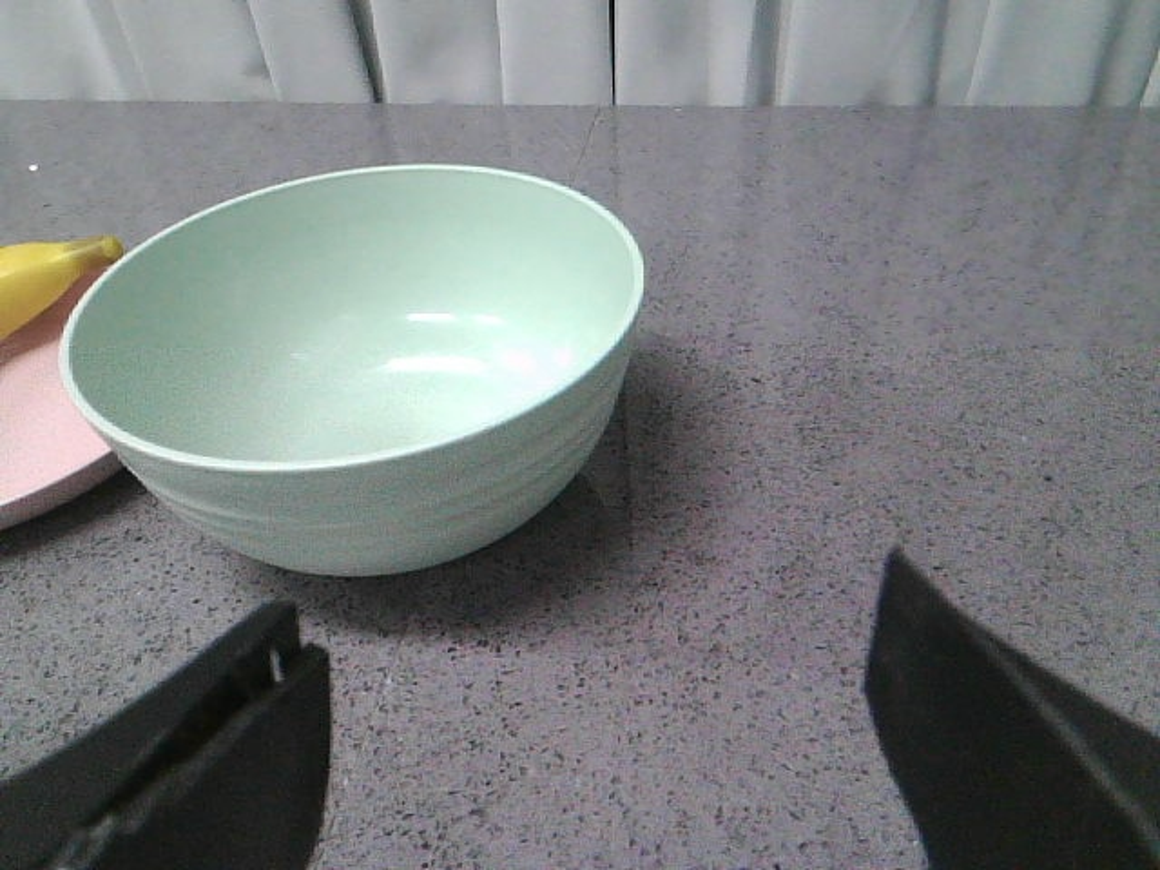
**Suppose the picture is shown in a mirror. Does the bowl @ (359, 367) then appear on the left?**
No

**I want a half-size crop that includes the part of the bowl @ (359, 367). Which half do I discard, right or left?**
Right

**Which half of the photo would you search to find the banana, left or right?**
Left

